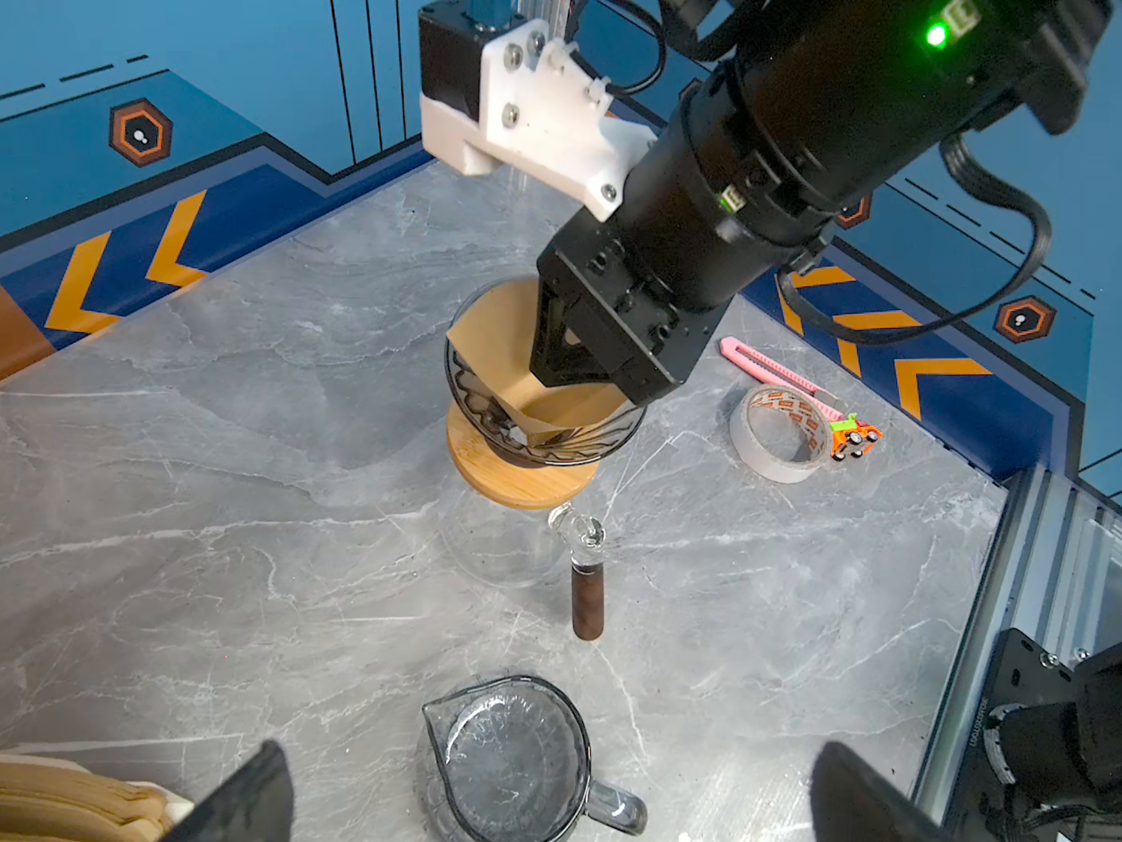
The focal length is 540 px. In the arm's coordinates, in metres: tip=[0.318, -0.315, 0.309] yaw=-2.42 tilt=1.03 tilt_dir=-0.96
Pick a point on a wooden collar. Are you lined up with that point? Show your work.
Wooden collar: at (513, 488)
Spot straight below the gripper: (468, 812)
Gap right in the image ≈ 0.009 m
Gap up in the image ≈ 0.148 m
Image right, in the arm's axes = (cos(yaw), sin(yaw)) = (cos(-2.42), sin(-2.42)) = (-0.751, -0.661)
Image up, in the arm's axes = (-sin(yaw), cos(yaw)) = (0.661, -0.751)
Move = gap right × image right + gap up × image up = 0.009 × (-0.751, -0.661) + 0.148 × (0.661, -0.751) = (0.091, -0.117) m
New position = tip + move = (0.318, -0.315) + (0.091, -0.117) = (0.409, -0.432) m
Length of the move = √(0.091² + (-0.117)²) = 0.148 m
Lined up (within 0.02 m)? 0.148 ≥ 0.02, so no
